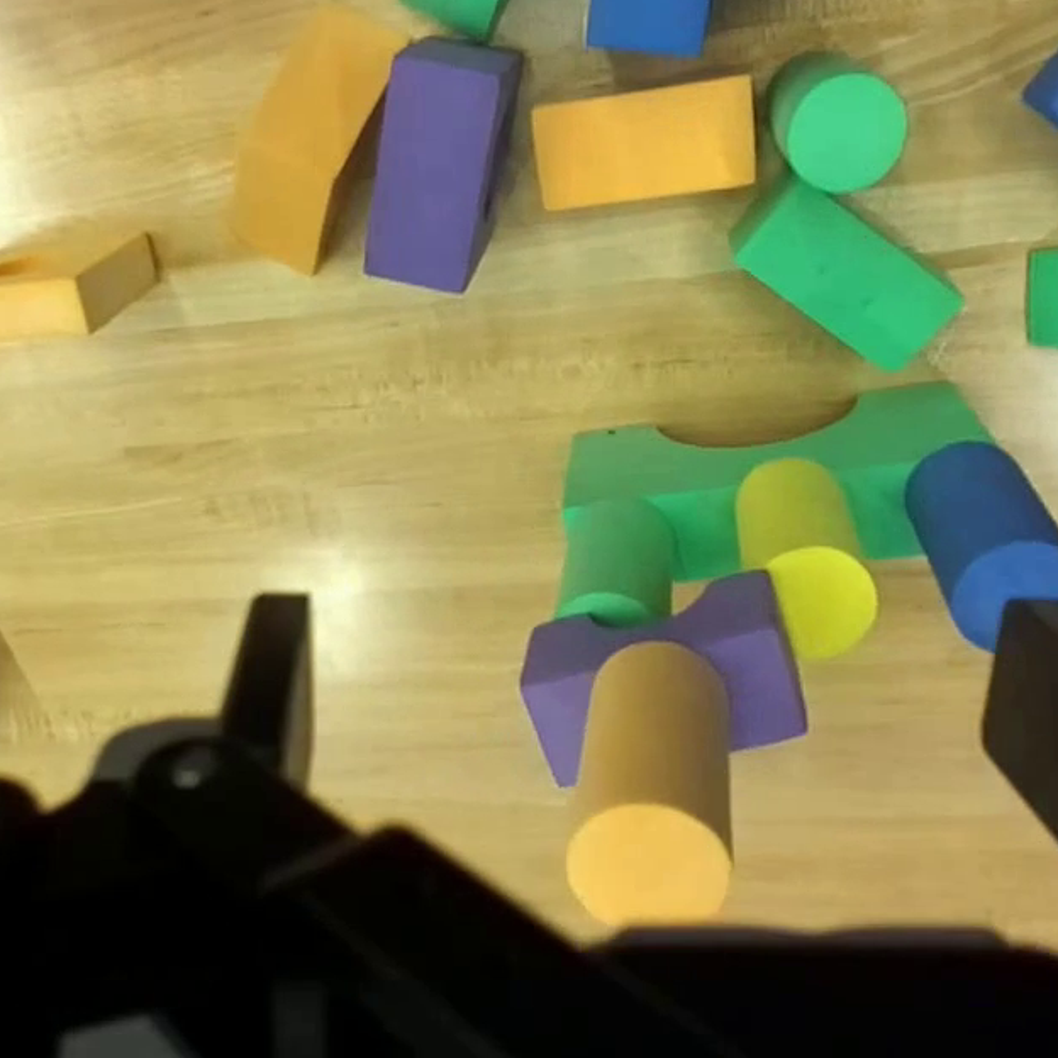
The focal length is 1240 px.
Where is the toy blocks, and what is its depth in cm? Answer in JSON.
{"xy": [648, 146], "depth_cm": 43.2}
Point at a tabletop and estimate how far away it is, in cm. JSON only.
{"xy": [189, 456], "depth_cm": 55.6}
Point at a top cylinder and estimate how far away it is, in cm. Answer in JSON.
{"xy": [657, 775], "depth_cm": 28.6}
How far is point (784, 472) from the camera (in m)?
0.42
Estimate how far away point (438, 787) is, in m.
0.61
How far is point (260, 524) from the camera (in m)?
0.56
